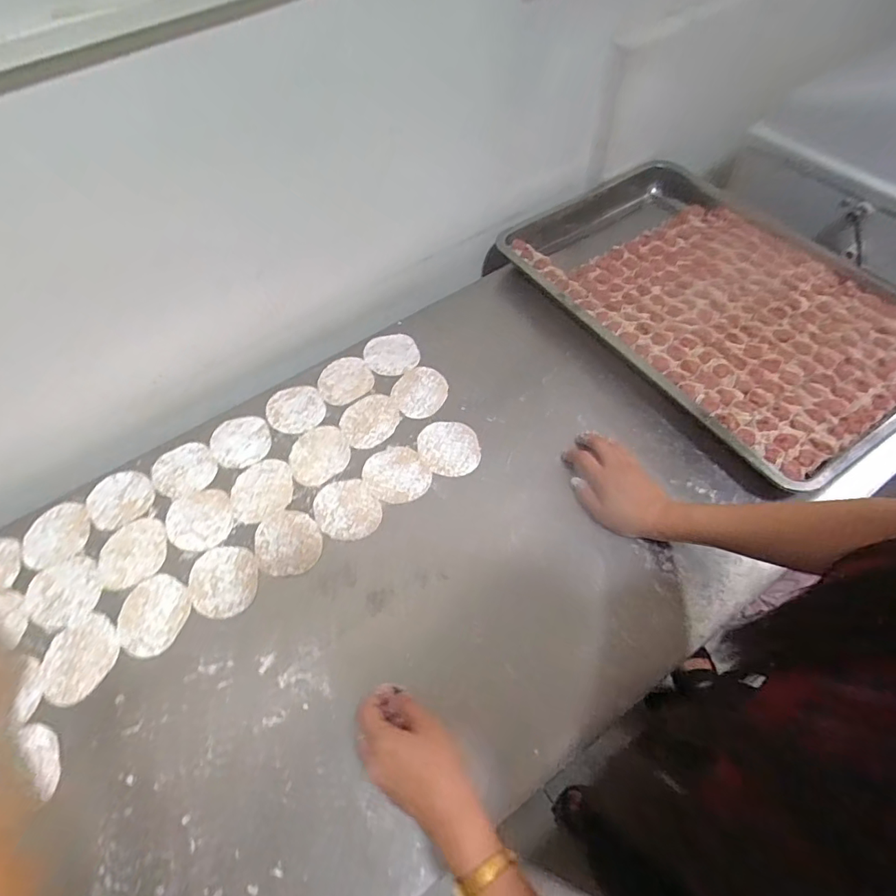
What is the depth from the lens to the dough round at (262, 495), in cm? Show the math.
Edges: (260, 461), (260, 522)
True span across the view ≈ 8.1 cm
Span in the image = 522 − 461 = 61 px
Focal length ≈ 500 px
Depth = focal length × true span / span in the image = 500 × 8.1 / 61 = 66.4 cm
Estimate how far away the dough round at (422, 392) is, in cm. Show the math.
Edges: (441, 374), (402, 414)
True span across the view ≈ 8.2 cm
Span in the image = √((441 − 402)² + (414 − 374)²) = 56 px
Depth = focal length × true span / span in the image = 500 × 8.2 / 56 = 73.2 cm
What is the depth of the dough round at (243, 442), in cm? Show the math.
Edges: (208, 442), (271, 442)
True span across the view ≈ 8.9 cm
Span in the image = 271 − 208 = 63 px
Depth = focal length × true span / span in the image = 500 × 8.9 / 63 = 70.6 cm
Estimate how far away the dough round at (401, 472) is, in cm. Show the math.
Edges: (379, 451), (415, 500)
True span across the view ≈ 8.0 cm
Span in the image = √((415 − 379)² + (500 − 451)²) = 61 px
Depth = focal length × true span / span in the image = 500 × 8.0 / 61 = 65.6 cm
